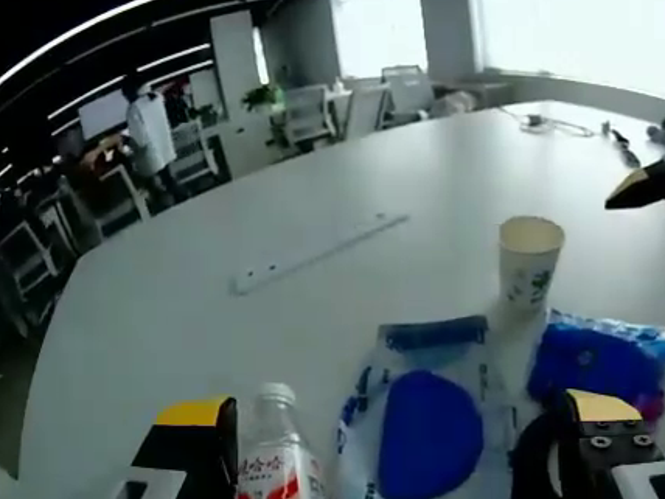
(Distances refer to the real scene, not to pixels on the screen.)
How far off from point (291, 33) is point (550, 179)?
18.513ft

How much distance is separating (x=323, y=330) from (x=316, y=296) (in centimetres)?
6.1

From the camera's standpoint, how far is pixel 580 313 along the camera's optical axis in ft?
0.863

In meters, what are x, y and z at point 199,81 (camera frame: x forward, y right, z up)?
(5.067, -2.506, 2.981)

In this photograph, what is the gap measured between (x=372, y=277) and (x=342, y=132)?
132.2 centimetres

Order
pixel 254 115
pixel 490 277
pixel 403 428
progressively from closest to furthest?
pixel 403 428 < pixel 490 277 < pixel 254 115

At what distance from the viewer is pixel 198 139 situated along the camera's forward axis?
2613mm

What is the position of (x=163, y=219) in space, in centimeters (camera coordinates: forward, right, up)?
(82.5, -47.0, 8.2)

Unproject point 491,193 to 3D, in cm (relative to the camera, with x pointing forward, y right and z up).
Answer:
(53.7, 28.2, 10.3)

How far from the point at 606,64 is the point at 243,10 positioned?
5.409 meters

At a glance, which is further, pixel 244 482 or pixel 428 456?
pixel 428 456

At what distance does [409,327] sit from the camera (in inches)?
11.21

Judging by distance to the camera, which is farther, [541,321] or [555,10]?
[555,10]

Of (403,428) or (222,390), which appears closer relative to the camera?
(403,428)

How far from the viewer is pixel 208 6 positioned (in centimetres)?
378.7

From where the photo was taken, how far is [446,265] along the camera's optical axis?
39.0 centimetres

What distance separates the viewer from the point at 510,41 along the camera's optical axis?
6.279 feet

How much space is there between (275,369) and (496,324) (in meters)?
0.222

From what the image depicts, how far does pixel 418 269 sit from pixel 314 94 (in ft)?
10.256

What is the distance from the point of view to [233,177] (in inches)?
117.88

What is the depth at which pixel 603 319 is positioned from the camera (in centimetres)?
24.3

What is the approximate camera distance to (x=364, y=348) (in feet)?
1.003

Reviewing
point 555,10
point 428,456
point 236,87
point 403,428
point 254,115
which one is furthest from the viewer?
point 236,87
